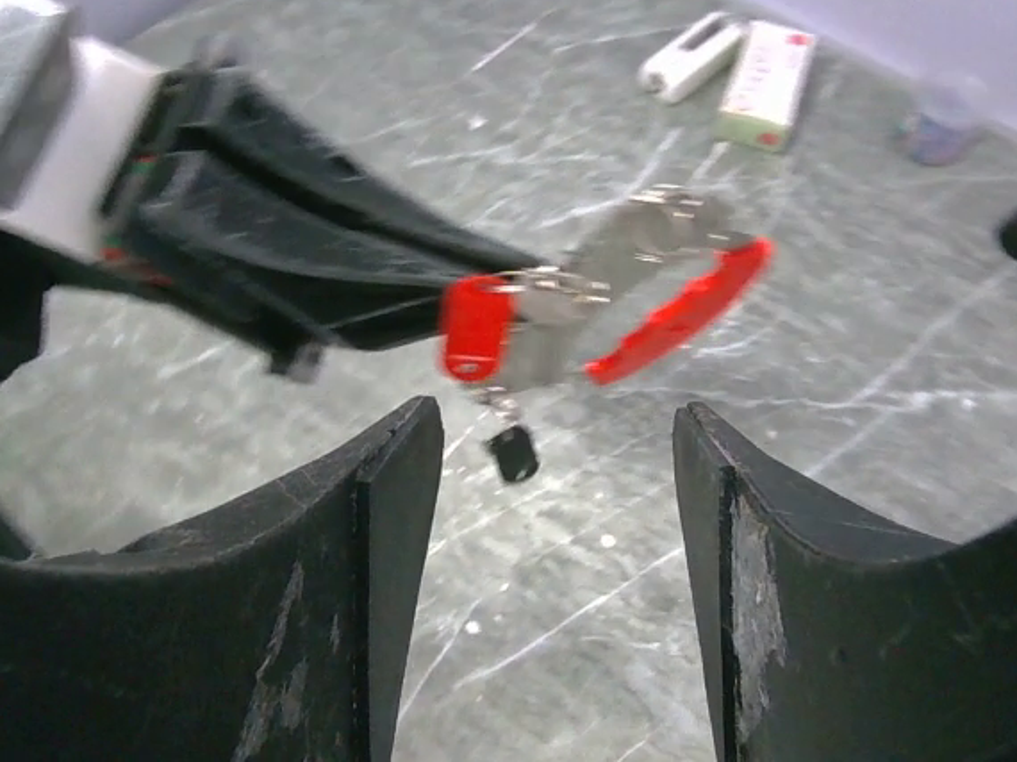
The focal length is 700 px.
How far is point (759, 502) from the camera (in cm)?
8.7
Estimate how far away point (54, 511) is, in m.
0.441
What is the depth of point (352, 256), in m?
0.217
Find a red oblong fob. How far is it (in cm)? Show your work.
Location: (477, 311)
Opposite edges: (441, 328), (509, 328)
Apparent span = 509 - 441 = 68 px
True span ≈ 2.3 cm
Depth = focal length · true span / apparent span = 700 · 2.3 / 68 = 23.7 cm
